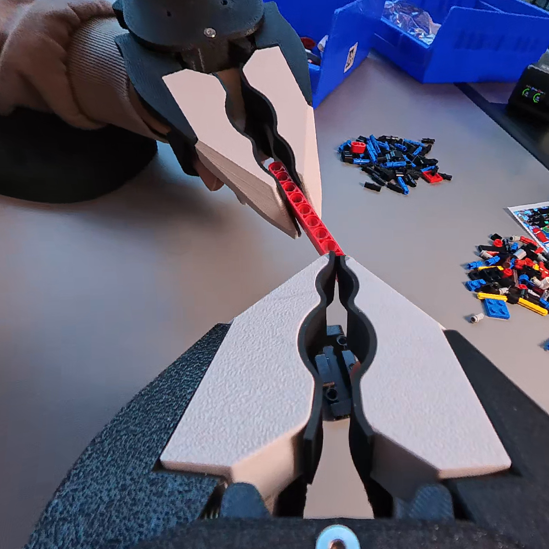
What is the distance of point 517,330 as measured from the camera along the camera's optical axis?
23.7 centimetres

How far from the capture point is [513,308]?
0.252m

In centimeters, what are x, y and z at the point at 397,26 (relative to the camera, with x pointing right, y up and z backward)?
(19.9, 38.6, -56.9)

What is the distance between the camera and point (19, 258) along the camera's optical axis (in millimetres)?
258

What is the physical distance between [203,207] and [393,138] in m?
0.241

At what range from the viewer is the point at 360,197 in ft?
1.093

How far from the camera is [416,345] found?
0.084 metres

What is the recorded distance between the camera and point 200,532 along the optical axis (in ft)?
0.172

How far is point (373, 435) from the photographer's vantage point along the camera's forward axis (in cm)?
6.6

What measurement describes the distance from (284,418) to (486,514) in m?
0.038

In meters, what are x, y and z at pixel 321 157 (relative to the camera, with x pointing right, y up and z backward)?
(0.052, 0.118, -0.375)

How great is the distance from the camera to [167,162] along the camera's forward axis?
0.343 m

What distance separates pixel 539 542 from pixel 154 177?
0.330m

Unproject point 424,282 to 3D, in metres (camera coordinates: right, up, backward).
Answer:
(0.116, -0.006, -0.266)

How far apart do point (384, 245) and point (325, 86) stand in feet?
0.817

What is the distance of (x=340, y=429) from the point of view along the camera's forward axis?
0.615ft
